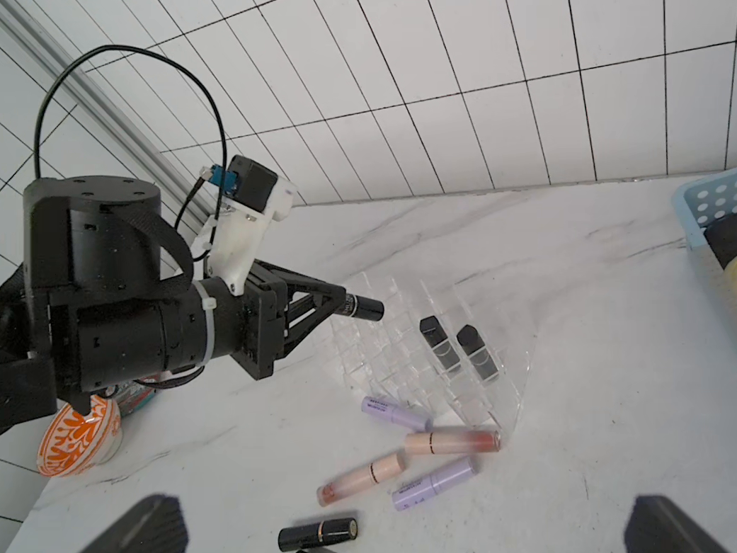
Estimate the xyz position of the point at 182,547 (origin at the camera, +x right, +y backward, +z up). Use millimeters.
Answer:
(-37, -102, -51)

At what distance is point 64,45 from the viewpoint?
74.1cm

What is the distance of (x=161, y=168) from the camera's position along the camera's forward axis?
2.963ft

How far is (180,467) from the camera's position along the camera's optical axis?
62.7 cm

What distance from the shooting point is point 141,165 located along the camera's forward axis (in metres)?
0.88

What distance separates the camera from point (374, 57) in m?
0.56

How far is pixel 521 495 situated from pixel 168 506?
1.276ft

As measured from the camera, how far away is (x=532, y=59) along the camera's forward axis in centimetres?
50.3

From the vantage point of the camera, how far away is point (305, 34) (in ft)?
1.87

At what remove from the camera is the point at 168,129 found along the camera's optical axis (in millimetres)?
824

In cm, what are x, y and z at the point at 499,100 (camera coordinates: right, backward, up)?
(16.0, -55.5, 20.0)

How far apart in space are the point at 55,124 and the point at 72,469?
0.49 meters

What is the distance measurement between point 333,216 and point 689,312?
51.0cm

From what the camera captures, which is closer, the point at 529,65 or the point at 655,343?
the point at 655,343

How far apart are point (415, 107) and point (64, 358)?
18.20 inches

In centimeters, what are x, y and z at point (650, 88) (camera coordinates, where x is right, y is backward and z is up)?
(29.7, -46.7, 18.4)

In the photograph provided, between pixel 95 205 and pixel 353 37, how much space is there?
384 mm

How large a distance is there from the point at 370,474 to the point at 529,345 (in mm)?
201

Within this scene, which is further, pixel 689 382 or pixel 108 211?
pixel 689 382

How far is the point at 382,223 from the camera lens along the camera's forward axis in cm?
70.2

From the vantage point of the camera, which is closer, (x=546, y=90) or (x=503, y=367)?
(x=503, y=367)

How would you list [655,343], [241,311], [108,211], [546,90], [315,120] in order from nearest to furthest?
1. [108,211]
2. [241,311]
3. [655,343]
4. [546,90]
5. [315,120]

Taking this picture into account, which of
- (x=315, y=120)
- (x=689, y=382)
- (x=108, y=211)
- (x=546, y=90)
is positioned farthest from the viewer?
(x=315, y=120)
